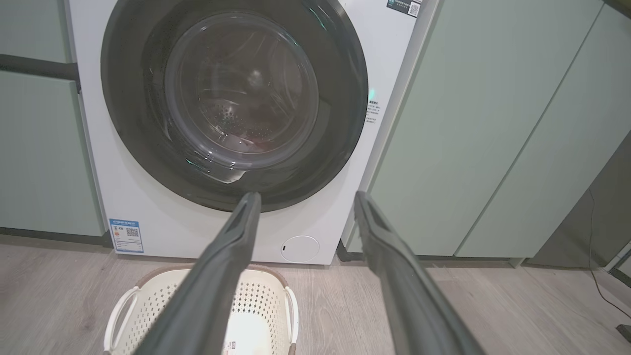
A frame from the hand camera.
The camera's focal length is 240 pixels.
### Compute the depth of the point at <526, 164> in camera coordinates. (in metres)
Roughly 0.690m.

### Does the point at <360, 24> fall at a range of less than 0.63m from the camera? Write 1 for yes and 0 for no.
1

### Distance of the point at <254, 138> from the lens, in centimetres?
Maybe 55.3cm.

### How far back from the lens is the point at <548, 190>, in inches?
It's 30.0in away.

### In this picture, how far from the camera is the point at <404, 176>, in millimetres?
About 631mm from the camera.

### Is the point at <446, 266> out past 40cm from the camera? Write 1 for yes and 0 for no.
1

